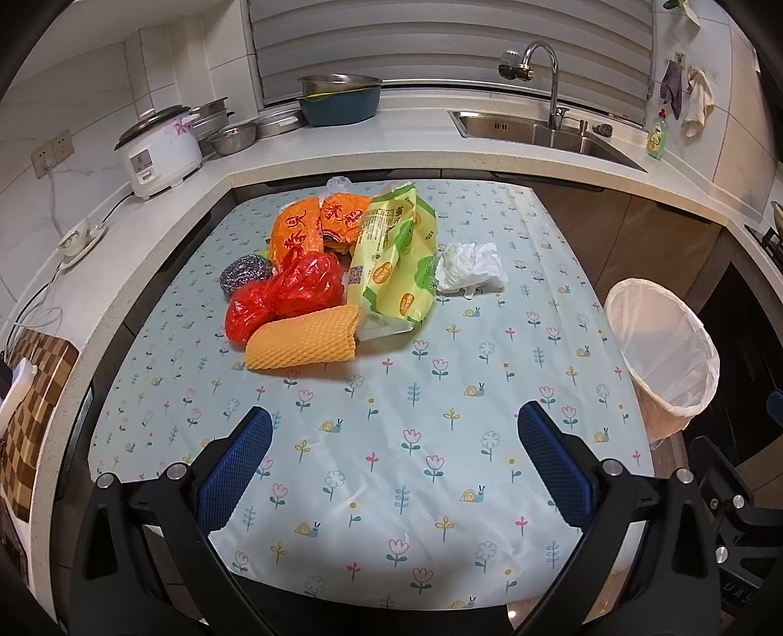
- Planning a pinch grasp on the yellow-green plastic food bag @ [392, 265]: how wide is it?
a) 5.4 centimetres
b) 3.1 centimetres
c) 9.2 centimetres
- c
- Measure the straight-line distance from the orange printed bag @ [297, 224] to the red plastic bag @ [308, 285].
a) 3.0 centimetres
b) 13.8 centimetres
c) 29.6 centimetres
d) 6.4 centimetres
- b
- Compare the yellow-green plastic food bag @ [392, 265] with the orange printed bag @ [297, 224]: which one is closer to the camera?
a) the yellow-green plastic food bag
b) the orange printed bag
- a
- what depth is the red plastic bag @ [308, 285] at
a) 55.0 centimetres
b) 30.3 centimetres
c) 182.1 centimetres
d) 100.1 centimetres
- b
